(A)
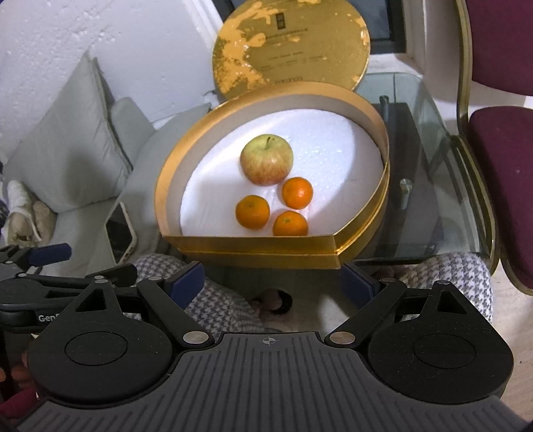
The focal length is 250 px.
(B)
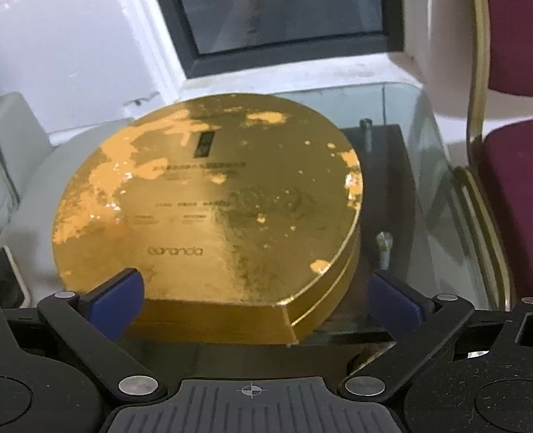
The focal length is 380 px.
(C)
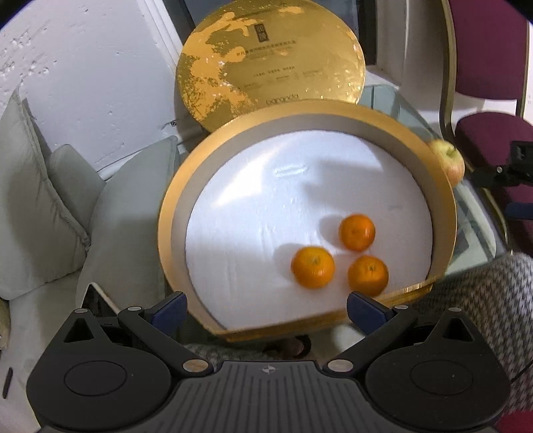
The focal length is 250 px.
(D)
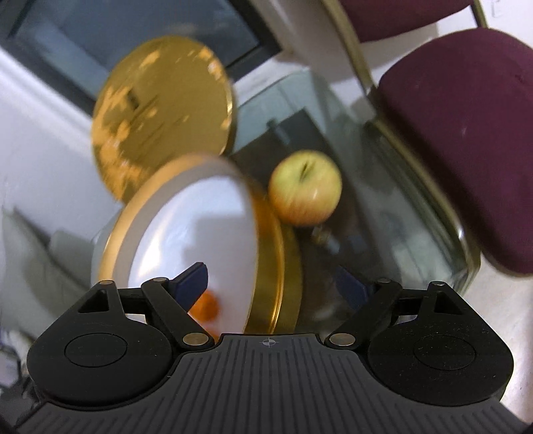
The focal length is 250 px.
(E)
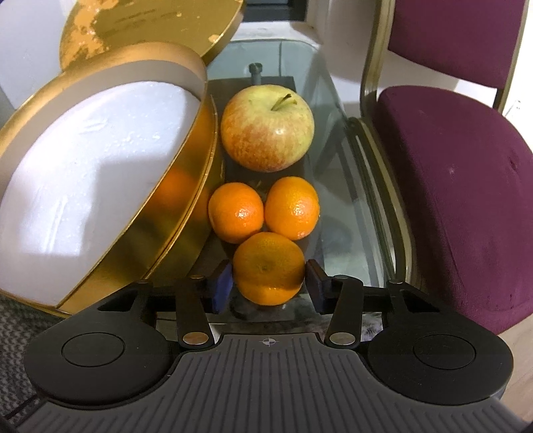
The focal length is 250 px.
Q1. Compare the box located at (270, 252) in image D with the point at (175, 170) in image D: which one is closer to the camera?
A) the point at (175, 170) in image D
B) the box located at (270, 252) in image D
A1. B

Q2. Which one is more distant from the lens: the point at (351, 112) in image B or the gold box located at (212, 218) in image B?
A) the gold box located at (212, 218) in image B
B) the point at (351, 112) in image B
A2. B

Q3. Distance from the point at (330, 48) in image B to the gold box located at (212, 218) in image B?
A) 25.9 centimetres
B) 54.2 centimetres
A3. B

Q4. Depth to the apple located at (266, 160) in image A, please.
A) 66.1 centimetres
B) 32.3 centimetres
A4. B

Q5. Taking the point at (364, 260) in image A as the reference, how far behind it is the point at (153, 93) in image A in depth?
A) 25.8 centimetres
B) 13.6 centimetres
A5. A

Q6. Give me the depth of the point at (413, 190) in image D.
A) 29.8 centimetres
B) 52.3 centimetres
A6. A

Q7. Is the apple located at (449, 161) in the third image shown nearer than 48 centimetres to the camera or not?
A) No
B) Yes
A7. B

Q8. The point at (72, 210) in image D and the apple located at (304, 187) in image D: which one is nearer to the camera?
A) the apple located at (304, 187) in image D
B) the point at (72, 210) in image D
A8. A

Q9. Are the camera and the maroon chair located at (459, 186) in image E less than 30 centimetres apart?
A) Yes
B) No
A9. A

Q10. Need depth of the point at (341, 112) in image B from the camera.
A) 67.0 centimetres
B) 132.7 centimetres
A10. A

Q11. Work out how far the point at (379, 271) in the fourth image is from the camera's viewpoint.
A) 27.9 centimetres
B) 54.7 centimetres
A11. A

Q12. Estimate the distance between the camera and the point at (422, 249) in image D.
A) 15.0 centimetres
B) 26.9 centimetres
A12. B

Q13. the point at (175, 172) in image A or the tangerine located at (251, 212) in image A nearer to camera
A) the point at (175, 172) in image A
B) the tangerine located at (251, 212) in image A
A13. B

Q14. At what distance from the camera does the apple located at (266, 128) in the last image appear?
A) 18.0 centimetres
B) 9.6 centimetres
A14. A

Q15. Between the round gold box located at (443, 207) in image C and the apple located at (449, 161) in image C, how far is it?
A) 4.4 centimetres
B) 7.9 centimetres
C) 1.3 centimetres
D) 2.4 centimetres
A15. B

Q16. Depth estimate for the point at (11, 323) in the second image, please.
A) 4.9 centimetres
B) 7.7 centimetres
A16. B

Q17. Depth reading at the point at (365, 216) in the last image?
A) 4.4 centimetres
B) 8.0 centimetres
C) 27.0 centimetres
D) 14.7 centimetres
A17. C

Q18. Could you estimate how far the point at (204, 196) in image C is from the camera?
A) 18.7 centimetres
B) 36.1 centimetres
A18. B

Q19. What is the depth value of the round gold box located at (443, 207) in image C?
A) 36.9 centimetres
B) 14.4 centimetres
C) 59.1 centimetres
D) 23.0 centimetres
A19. D

